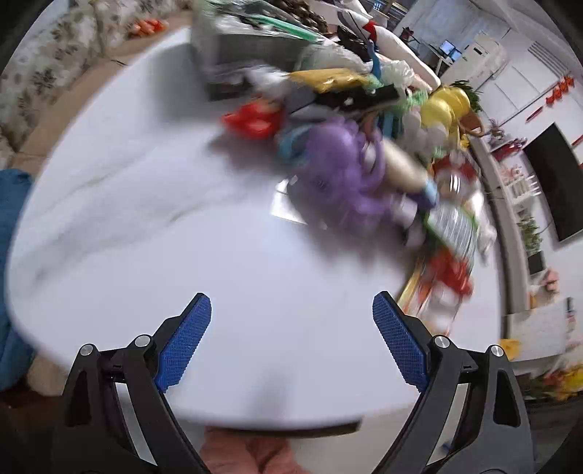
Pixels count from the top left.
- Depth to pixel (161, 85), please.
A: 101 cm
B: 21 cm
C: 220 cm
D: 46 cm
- B
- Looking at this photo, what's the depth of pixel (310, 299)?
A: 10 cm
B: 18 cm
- B
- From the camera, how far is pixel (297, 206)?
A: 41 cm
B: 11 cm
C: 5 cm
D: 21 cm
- D
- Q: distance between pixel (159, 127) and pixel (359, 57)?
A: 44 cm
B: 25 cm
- B
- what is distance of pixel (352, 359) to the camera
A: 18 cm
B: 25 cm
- A
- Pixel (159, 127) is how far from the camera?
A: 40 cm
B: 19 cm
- B
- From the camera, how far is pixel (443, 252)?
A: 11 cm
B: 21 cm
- B
